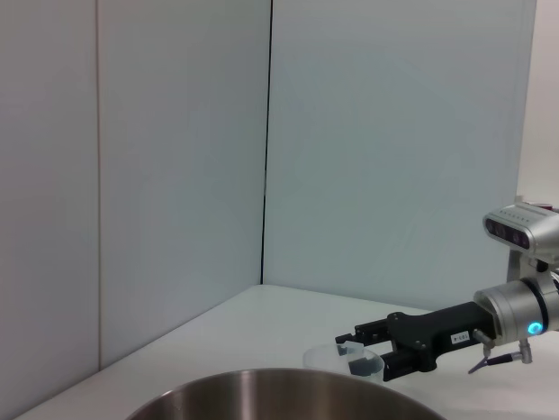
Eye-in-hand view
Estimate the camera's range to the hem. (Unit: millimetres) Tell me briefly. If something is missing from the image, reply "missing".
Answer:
missing
Find out if the point at <197, 111> is farther than 900 millimeters from the camera
(yes/no)
Answer:
no
please estimate depth for the cup
(Unit: millimetres) Tell me briefly. If something is missing from the image, reply "missing".
Answer:
Estimated at 508 millimeters.
